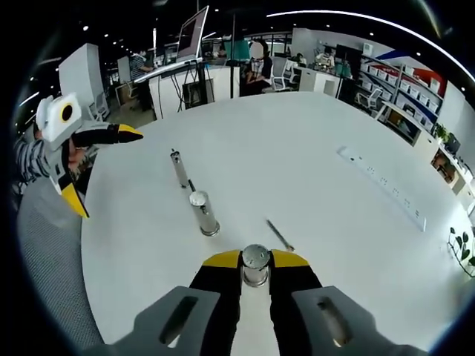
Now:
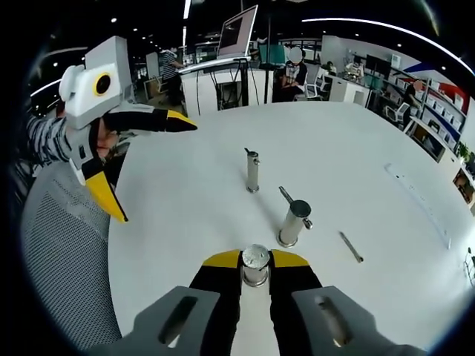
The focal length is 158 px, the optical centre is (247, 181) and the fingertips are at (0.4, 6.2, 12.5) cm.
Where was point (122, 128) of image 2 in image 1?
[86, 144]
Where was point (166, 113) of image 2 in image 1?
[118, 128]
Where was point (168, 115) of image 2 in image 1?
[119, 129]
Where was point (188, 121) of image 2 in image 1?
[136, 132]
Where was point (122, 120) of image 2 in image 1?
[85, 138]
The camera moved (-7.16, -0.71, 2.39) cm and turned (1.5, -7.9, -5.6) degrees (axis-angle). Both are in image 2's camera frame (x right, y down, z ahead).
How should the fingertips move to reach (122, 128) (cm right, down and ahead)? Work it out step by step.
In image 1: (86, 144)
Lens distortion: too large to triangulate
Estimated depth ≈ 15.3 cm
Right of the camera ≈ -16.7 cm
Down from the camera ≈ -7.1 cm
From the fingertips = (right, down, depth) - fingertips = (-16.7, -7.1, 15.3) - (0.4, 6.2, 12.5) = (-17.1, -13.3, 2.8) cm
Is that point where the fingertips would close? no
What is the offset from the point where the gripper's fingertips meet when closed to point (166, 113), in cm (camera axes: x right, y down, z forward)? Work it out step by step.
In image 1: (118, 128)
Lens distortion: too large to triangulate
Estimated depth ≈ 17.8 cm
Right of the camera ≈ -10.8 cm
Down from the camera ≈ -9.1 cm
From the fingertips = (right, down, depth) - fingertips = (-10.8, -9.1, 17.8) - (0.4, 6.2, 12.5) = (-11.2, -15.3, 5.3) cm
Is that point where the fingertips would close? no
